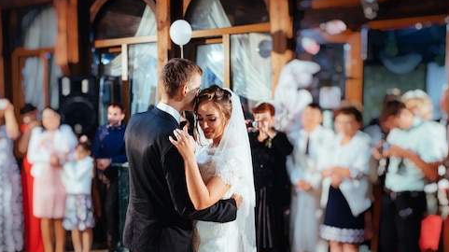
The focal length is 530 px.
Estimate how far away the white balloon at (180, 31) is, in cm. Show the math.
Edge pixels: (180, 19), (180, 46)
True span ≈ 24.4 cm
Span in pixels = 46 - 19 = 27 px
Depth = focal length * true span / span in pixels = 530 * 24.4 / 27 = 479.0 cm
